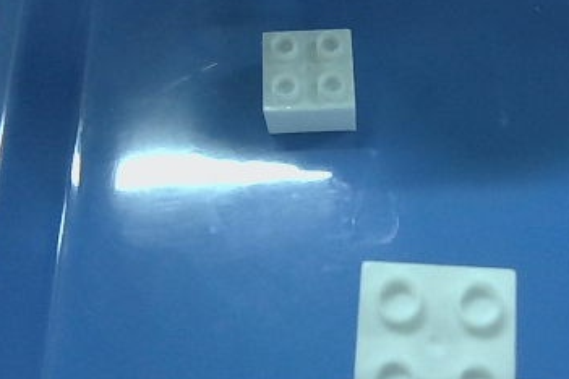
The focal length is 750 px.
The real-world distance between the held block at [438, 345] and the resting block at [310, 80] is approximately 13.4 cm.
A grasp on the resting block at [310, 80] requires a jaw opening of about 3.1 cm.
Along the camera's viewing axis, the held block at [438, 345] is 14.7 cm out.
